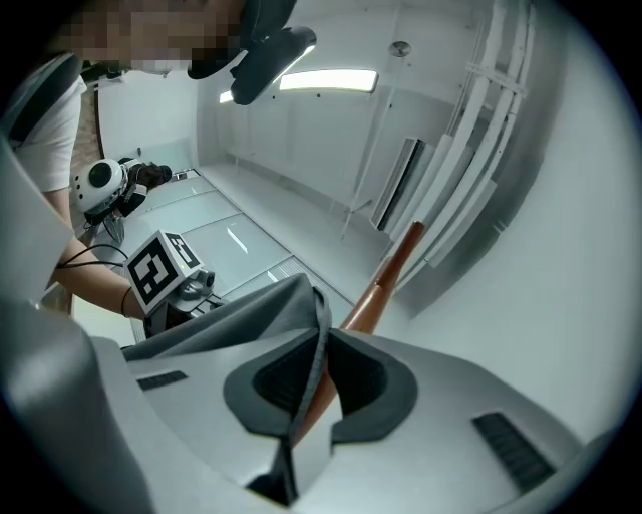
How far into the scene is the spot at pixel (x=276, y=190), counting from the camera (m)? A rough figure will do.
Roughly 2.3 metres
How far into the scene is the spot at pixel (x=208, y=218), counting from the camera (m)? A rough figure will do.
Roughly 1.5 metres
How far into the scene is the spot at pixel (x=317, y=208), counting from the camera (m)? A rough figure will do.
Roughly 2.2 metres
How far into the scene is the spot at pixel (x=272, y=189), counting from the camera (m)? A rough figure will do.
Roughly 2.3 metres
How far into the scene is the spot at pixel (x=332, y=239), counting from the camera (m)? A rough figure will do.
Roughly 1.8 metres
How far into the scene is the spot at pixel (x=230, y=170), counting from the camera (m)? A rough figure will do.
Roughly 2.5 metres
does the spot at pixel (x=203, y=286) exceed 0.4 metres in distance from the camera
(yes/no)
No
